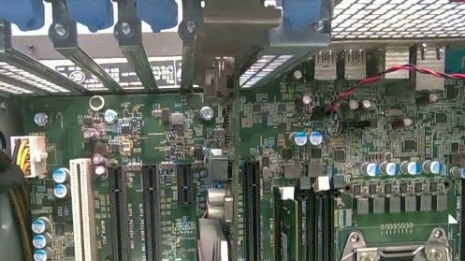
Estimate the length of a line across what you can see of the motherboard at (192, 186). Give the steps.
True size: about 26.8 cm
Edges: (46, 174), (464, 210)
Apparent size = sqrt((464 - 46)^2 + (210 - 174)^2) = 420 px
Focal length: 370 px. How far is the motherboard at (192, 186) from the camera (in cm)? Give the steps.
Distance = focal length * true size / apparent size = 370 * 26.8 / 420 = 23.6 cm
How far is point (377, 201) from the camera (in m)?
0.23
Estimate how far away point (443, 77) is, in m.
0.20
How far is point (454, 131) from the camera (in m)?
0.23
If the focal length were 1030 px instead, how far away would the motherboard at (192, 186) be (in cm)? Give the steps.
Distance = focal length * true size / apparent size = 1030 * 26.8 / 420 = 65.7 cm
